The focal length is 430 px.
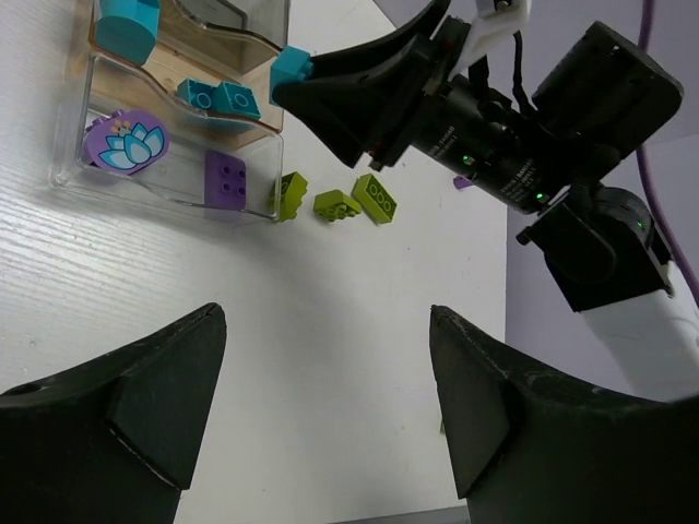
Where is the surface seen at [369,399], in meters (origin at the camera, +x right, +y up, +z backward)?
(0.035, -0.165, -0.533)

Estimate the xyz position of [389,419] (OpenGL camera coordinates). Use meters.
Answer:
(0.063, -0.200, -0.556)

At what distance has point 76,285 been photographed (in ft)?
1.02

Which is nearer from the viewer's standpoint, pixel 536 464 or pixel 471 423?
pixel 536 464

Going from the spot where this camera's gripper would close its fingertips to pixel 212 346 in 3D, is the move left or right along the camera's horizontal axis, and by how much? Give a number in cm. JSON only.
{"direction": "left", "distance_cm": 3.5}

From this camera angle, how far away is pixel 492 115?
0.28m

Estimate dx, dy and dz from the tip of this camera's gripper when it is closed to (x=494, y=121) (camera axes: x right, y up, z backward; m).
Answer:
(0.105, 0.111, -0.128)

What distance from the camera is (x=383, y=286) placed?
0.58 meters

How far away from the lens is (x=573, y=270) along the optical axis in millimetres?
273

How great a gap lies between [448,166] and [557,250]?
0.09m

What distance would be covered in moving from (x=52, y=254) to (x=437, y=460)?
55.9 centimetres

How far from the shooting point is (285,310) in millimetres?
449

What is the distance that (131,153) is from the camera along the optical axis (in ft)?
1.03

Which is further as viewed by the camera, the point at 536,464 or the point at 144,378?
the point at 144,378

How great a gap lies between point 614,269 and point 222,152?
335 millimetres

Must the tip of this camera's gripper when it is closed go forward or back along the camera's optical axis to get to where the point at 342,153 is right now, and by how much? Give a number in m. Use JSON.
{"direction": "forward", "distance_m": 0.166}

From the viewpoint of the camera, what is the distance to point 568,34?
0.64 metres

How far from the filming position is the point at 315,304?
0.48 meters

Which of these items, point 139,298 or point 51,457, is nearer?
point 51,457

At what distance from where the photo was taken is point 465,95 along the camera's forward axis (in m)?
0.27

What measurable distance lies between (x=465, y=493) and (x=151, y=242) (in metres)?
0.32

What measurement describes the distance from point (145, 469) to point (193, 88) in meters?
0.36

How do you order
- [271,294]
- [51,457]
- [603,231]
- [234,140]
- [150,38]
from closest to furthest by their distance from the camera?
[51,457] < [603,231] < [150,38] < [234,140] < [271,294]

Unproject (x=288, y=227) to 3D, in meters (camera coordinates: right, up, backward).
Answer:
(-0.057, 0.042, -0.466)

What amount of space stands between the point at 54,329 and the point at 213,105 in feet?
0.73

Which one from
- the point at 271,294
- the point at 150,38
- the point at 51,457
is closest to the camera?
the point at 51,457

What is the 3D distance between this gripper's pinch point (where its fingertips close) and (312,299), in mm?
333
